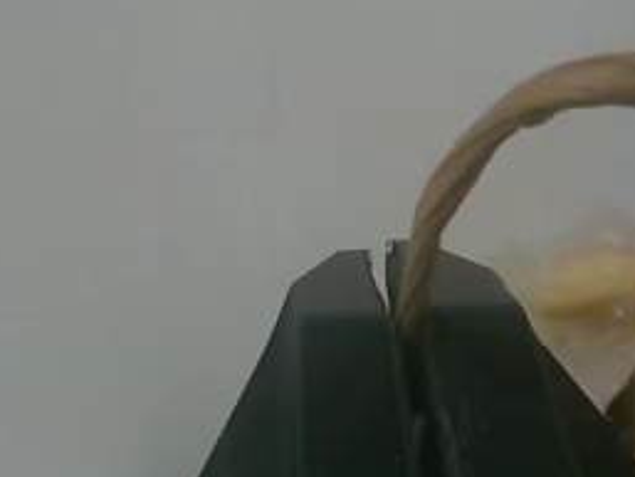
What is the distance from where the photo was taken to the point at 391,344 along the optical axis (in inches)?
2.90

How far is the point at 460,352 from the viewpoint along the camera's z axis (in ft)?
0.23

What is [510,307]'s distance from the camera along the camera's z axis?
7.7 cm

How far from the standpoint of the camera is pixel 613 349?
25.20 inches

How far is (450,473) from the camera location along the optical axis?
6.4cm

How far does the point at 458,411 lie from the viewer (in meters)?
0.07

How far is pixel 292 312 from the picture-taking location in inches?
3.05
